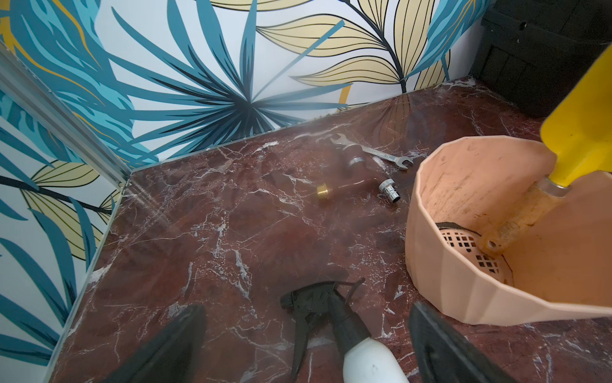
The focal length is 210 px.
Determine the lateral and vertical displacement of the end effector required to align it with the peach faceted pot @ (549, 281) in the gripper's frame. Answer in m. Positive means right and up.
(0.210, -0.060)
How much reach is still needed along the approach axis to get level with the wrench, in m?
0.270
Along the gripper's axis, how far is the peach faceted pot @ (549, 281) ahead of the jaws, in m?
0.068
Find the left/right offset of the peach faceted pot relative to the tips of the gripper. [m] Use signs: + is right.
0.210
